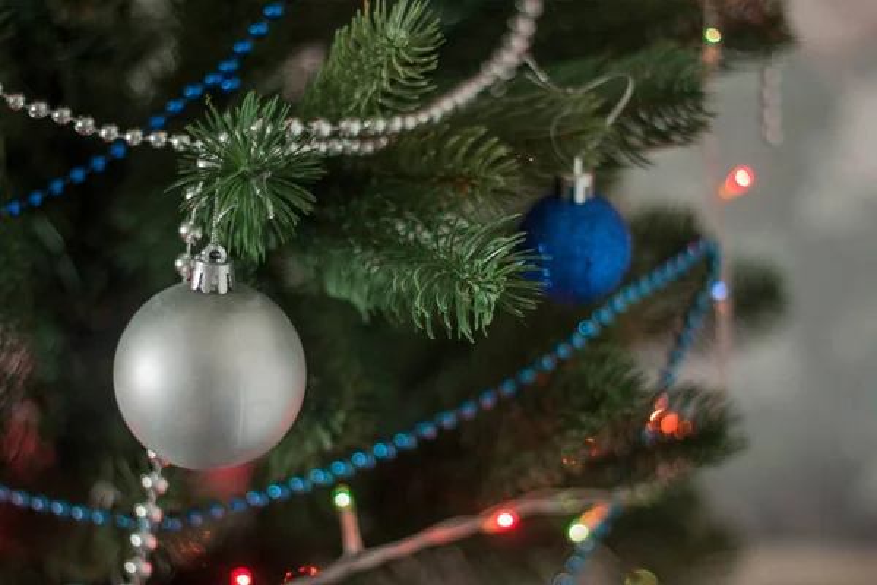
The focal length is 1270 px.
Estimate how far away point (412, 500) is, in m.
0.575
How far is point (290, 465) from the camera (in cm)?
49.6
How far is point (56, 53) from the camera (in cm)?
46.1
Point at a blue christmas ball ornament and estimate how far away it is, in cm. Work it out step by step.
Position in the image: (578, 247)
Opposite edges: (543, 201), (611, 291)
Apparent size = √((611 − 543)² + (291 − 201)²) = 113 px
True size ≈ 4.3 cm
Distance = focal length × true size / apparent size = 1270 × 4.3 / 113 = 48.3 cm
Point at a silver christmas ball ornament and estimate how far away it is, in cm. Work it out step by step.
Position in the image: (209, 372)
Opposite edges: (203, 468), (218, 249)
Apparent size = √((218 − 203)² + (468 − 249)²) = 220 px
True size ≈ 6.7 cm
Distance = focal length × true size / apparent size = 1270 × 6.7 / 220 = 38.7 cm
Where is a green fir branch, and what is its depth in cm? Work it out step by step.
Position in the image: (433, 274)
Opposite edges: (319, 268), (538, 285)
Apparent size = √((538 − 319)² + (285 − 268)²) = 220 px
True size ≈ 6.7 cm
Distance = focal length × true size / apparent size = 1270 × 6.7 / 220 = 38.7 cm
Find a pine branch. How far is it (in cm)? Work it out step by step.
Position in the image: (588, 113)
Opposite edges: (459, 119), (702, 92)
Apparent size = √((702 − 459)² + (119 − 92)²) = 244 px
True size ≈ 9.1 cm
Distance = focal length × true size / apparent size = 1270 × 9.1 / 244 = 47.4 cm
